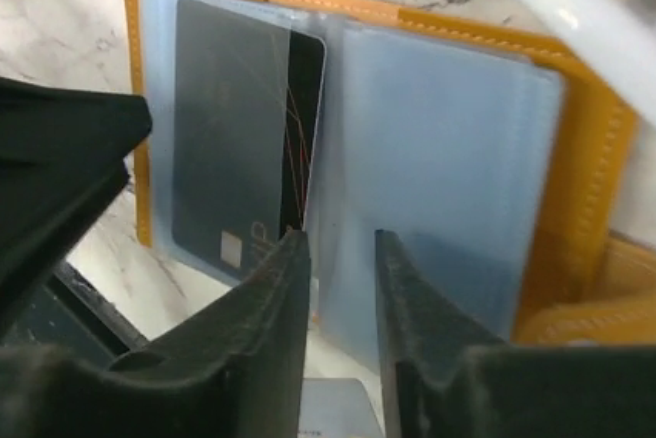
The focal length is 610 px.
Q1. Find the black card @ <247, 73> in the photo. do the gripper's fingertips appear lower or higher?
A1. Lower

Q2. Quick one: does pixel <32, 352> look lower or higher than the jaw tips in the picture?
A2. Lower

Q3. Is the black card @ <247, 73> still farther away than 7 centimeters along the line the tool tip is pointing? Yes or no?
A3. No

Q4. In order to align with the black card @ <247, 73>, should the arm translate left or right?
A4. Left

